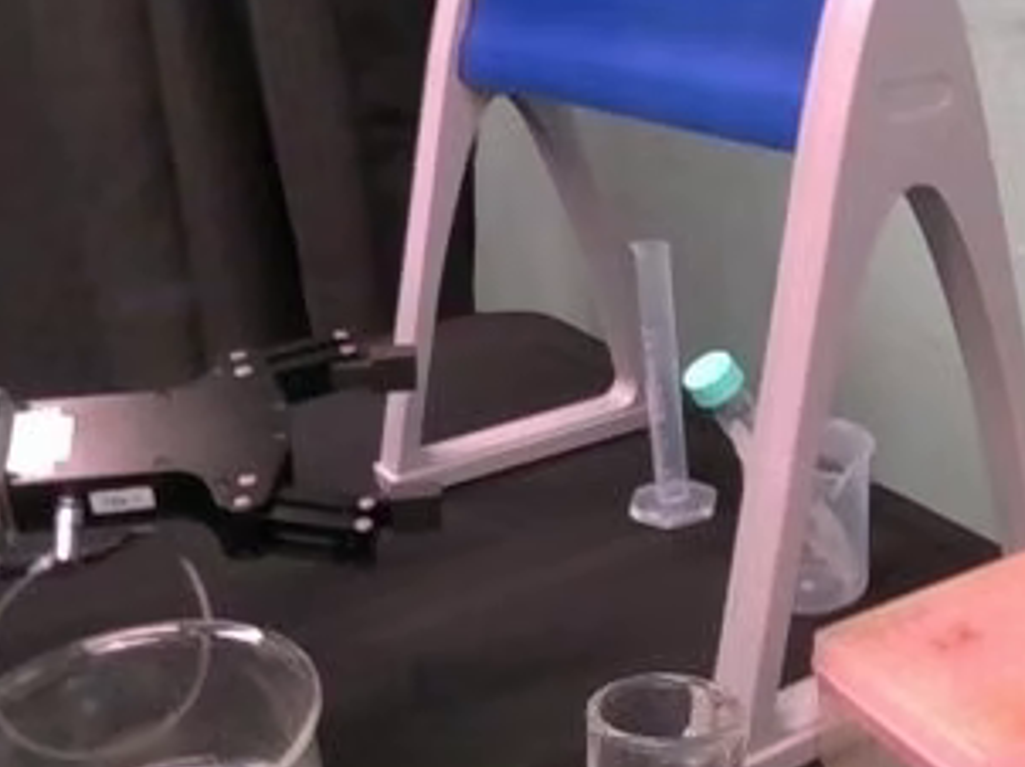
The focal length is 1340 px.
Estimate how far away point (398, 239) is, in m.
1.035
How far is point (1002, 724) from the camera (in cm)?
38.8
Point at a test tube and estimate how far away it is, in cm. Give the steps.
Location: (670, 500)
Endpoints: (672, 256), (672, 527)
Size in pixels = 527 - 256 = 271 px
True size: about 12.9 cm
Distance = focal length * true size / size in pixels = 1340 * 12.9 / 271 = 63.8 cm
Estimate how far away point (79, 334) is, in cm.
129.9
